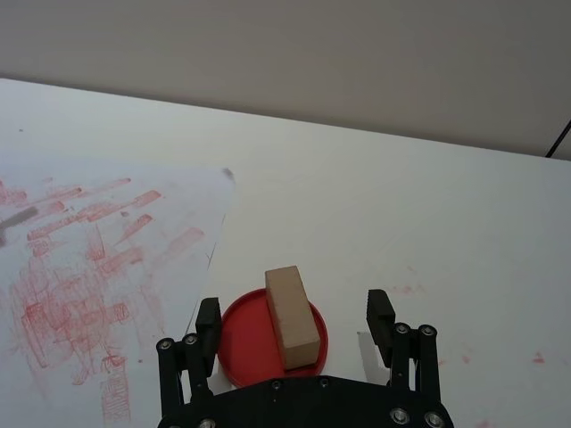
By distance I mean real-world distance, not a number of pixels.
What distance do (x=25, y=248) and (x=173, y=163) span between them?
13.0 centimetres

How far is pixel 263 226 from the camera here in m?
0.274

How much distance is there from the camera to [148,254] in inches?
9.79

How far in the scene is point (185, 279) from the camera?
0.776 feet

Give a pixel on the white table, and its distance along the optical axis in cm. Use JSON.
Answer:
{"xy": [420, 223], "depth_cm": 28.0}

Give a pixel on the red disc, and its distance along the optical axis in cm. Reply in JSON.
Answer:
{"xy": [243, 343], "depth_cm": 19.7}

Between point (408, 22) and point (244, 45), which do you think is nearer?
point (408, 22)

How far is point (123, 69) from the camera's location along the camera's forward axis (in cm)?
38.0

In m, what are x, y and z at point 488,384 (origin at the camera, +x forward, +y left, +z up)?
(0.196, -0.115, -0.096)

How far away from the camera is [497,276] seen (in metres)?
0.247

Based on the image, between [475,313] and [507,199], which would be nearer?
[475,313]

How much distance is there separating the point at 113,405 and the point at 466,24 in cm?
35.0

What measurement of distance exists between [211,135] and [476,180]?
251 millimetres

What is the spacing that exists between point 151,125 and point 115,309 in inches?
8.12

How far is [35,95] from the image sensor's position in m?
0.382

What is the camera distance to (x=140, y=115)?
14.46 inches

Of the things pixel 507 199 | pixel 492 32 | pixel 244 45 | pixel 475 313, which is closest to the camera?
pixel 475 313

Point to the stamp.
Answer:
(293, 314)

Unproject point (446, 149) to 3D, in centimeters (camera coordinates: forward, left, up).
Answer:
(33.5, -15.5, 6.2)

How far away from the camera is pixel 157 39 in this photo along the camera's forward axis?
34.4 centimetres
